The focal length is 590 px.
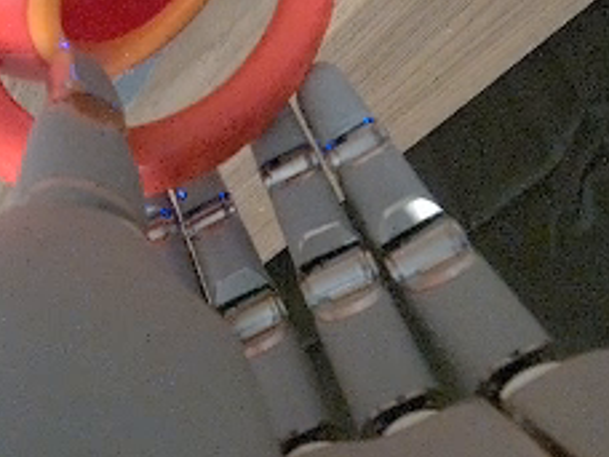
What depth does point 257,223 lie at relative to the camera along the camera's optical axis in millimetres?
543

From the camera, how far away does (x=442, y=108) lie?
47.9 centimetres

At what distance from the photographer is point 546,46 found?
44.8 cm

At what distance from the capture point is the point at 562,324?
43.0cm

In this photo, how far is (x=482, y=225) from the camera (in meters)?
0.475

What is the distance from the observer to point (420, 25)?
1.258ft

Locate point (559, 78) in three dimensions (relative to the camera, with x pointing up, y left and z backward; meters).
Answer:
(0.090, -0.168, -0.440)

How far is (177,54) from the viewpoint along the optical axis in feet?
1.064

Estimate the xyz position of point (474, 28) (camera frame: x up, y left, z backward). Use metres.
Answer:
(0.114, -0.103, -0.406)

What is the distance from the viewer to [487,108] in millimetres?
477

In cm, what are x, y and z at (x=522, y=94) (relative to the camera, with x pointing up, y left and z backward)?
(8.4, -15.0, -45.8)

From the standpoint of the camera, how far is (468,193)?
48.3 centimetres

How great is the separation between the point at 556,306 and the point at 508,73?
0.157 meters
